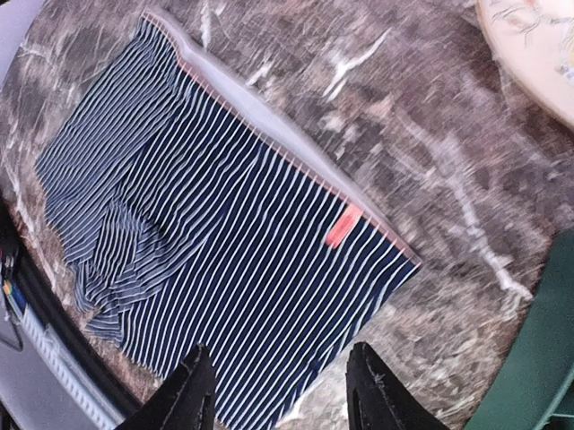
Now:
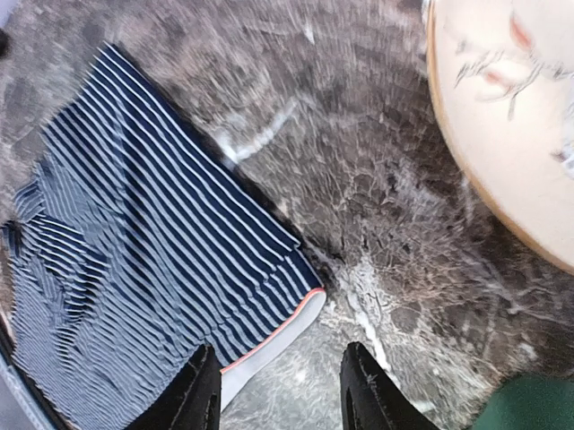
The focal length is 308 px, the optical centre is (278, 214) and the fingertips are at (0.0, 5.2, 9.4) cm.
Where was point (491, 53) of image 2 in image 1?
[511, 7]
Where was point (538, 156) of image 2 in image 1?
[547, 69]
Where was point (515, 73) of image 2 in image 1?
[526, 20]
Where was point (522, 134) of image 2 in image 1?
[534, 56]
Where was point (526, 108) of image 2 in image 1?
[535, 41]
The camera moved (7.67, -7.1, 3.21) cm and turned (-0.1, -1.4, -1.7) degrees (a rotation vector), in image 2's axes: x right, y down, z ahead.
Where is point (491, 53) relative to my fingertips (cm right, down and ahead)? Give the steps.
In image 1: (511, 7)
Lens distortion: too large to triangulate
Estimated depth ≈ 11.0 cm
Right of the camera ≈ 10.4 cm
Down from the camera ≈ -7.9 cm
Offset = (right, down, depth) − fingertips = (10.4, -7.9, 11.0) − (0.0, 5.2, 9.4) = (10.4, -13.1, 1.6) cm
Is that point where the fingertips would close? no
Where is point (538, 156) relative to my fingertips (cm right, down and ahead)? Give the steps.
In image 1: (547, 69)
Lens distortion: too large to triangulate
Estimated depth ≈ 10.7 cm
Right of the camera ≈ 12.2 cm
Down from the camera ≈ -2.8 cm
Offset = (right, down, depth) − fingertips = (12.2, -2.8, 10.7) − (0.0, 5.2, 9.4) = (12.2, -8.0, 1.3) cm
Is that point where the fingertips would close? no
